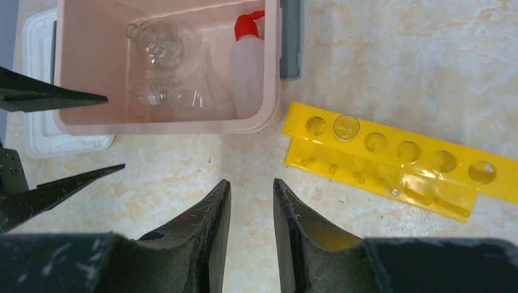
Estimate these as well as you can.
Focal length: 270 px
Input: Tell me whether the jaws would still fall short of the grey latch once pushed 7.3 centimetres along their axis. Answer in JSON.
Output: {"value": true}
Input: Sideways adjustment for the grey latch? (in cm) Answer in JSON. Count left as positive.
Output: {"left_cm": -3.8}
